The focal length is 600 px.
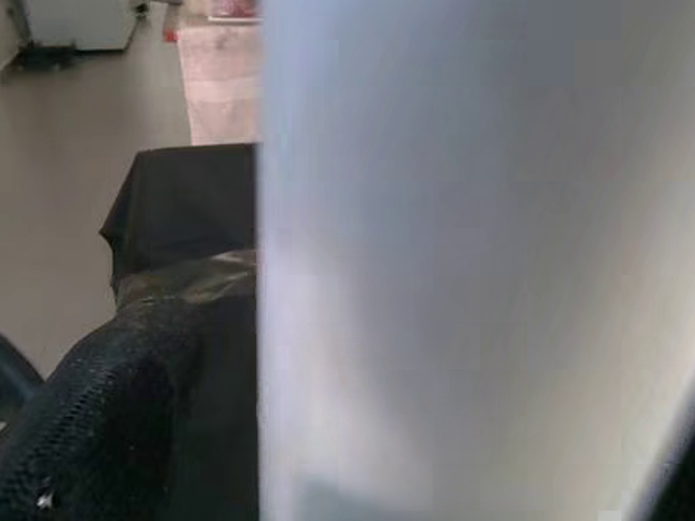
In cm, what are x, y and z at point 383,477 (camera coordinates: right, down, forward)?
(0.4, 2.3, 6.5)

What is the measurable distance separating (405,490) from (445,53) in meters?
0.045

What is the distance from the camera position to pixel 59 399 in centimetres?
6.9

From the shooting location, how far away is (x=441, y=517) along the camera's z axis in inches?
2.59

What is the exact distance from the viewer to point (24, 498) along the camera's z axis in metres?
0.059

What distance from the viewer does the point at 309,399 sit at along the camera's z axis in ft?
0.209

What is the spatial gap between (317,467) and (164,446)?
24mm

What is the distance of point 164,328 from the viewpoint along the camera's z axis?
8.4 centimetres

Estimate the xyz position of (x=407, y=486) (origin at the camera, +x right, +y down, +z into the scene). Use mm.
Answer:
(6, 24, 64)

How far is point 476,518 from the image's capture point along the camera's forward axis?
6.6cm

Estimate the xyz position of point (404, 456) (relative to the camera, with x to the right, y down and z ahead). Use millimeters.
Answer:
(6, 21, 63)

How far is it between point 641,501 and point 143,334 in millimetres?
64

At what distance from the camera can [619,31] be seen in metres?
0.043

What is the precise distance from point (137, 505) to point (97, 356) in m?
0.019

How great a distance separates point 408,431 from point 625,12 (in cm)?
4.3

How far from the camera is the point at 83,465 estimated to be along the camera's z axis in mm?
64

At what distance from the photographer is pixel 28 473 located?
0.201 ft
